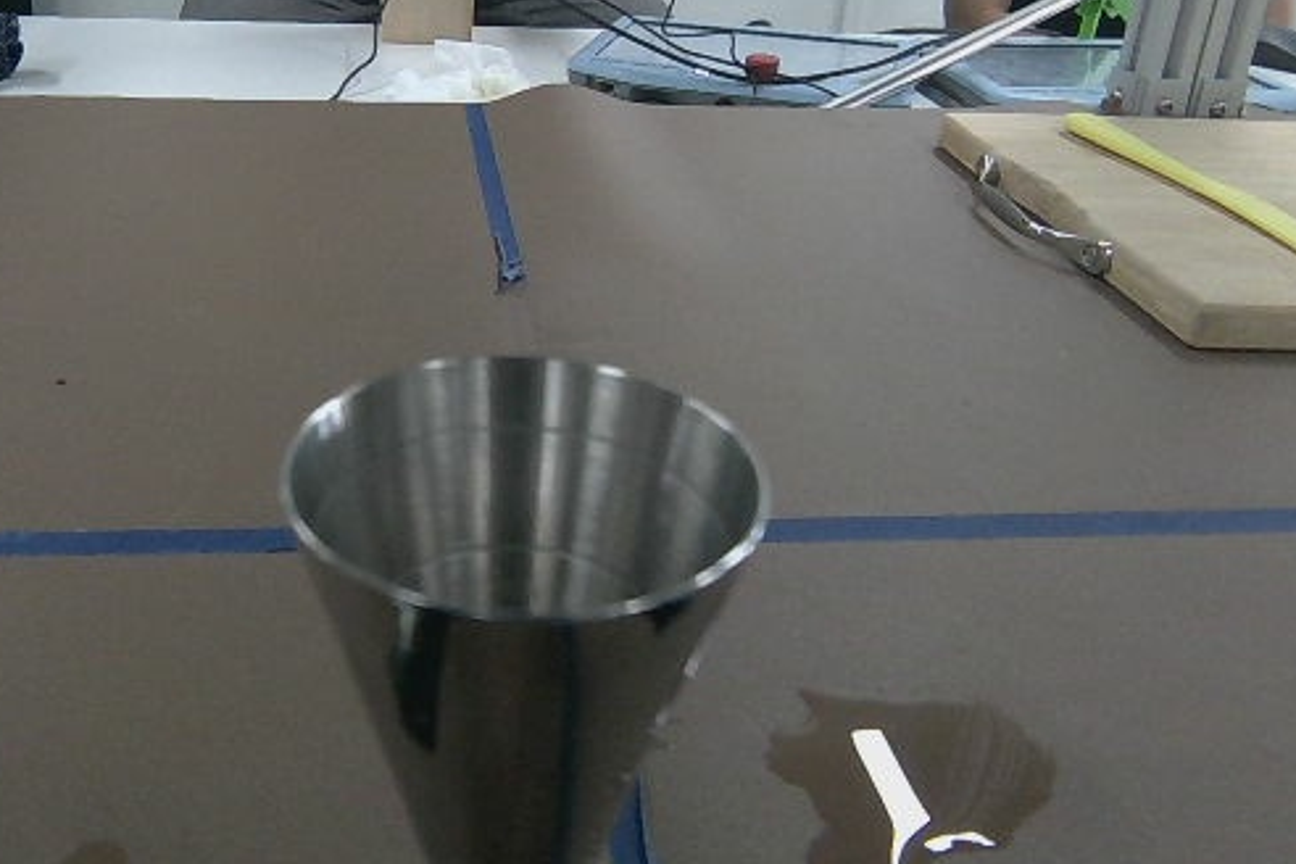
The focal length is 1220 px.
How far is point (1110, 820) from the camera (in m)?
0.23
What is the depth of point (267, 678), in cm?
26.1
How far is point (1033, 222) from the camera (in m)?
0.53
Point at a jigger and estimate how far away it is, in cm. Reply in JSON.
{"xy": [528, 530], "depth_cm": 14.7}
